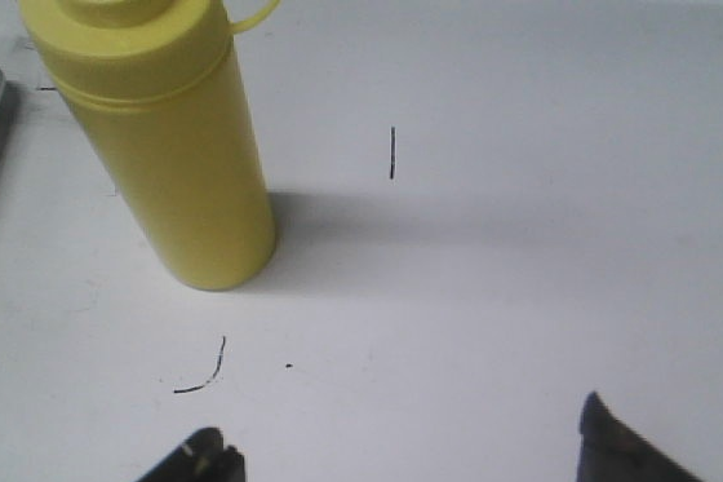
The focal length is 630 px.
Which way is the bottle at (145,70) from the fingertips, left or right, and how far?
For the fingers to line up with the bottle at (145,70), the hand should shift 3.3 in left.

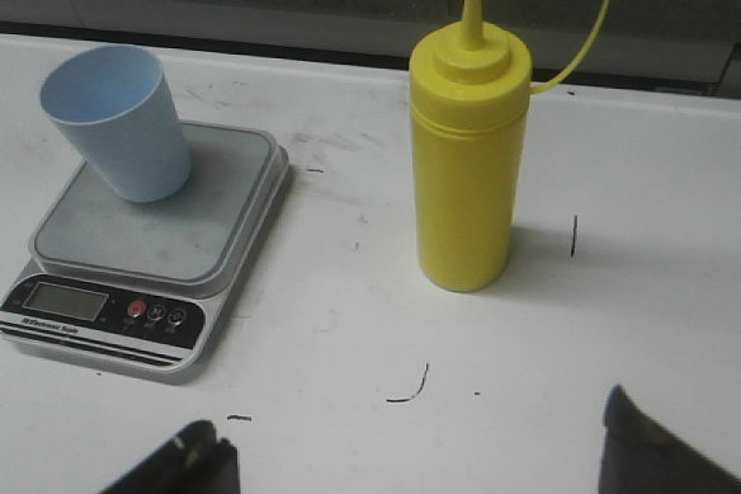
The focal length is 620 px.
Which way is the cup at (108,98) from the fingertips, left or right, and how far?
For the fingers to line up with the cup at (108,98), the hand should shift 7.9 in left.

